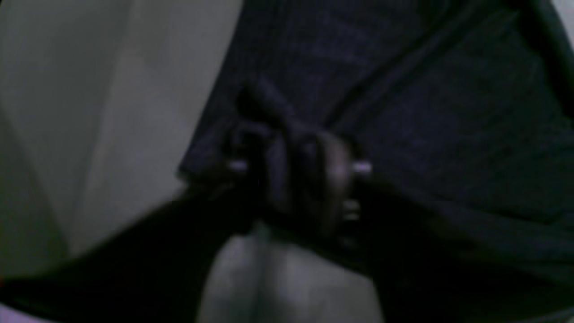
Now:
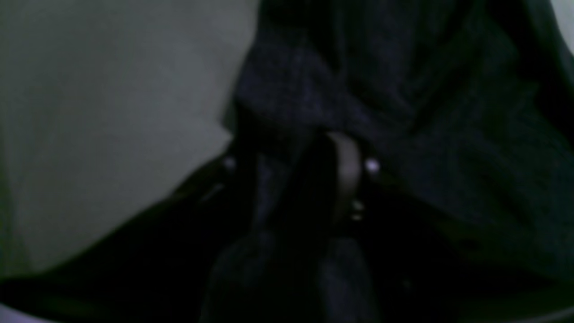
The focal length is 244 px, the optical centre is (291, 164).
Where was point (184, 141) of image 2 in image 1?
[181, 186]
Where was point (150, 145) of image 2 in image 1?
[158, 192]
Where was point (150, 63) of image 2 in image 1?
[149, 136]
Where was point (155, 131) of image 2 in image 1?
[160, 182]
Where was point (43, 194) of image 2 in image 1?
[93, 231]
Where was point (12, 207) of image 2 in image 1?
[74, 242]
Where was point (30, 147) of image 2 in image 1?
[79, 202]
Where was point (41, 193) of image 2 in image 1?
[91, 231]
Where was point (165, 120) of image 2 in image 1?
[166, 174]
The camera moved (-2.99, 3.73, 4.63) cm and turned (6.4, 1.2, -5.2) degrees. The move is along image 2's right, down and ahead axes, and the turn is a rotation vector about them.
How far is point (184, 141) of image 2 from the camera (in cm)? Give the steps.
Match in image 1: (181, 186)
Lens distortion: small
Corrected for the turn = (181, 186) rotated by (-6.4, -1.2, 5.2) degrees = (170, 204)
Disparity in y = 204 - 141 = 63 px
Pixels from centre = 204 - 164 = 40 px
Depth = (focal length * move down - pixels from centre * move ahead) / disparity = (244 * 3.73 - 40 * 4.63) / 63 = (910.12 - 185.2) / 63 = 724.92 / 63 = 11.5 cm
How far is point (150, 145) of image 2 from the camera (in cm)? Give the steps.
Match in image 1: (158, 192)
Lens distortion: small
Corrected for the turn = (158, 192) rotated by (-6.4, -1.2, 5.2) degrees = (146, 208)
Disparity in y = 208 - 145 = 63 px
Pixels from centre = 208 - 164 = 44 px
Depth = (focal length * move down - pixels from centre * move ahead) / disparity = (244 * 3.73 - 44 * 4.63) / 63 = (910.12 - 203.72) / 63 = 706.4 / 63 = 11.2 cm
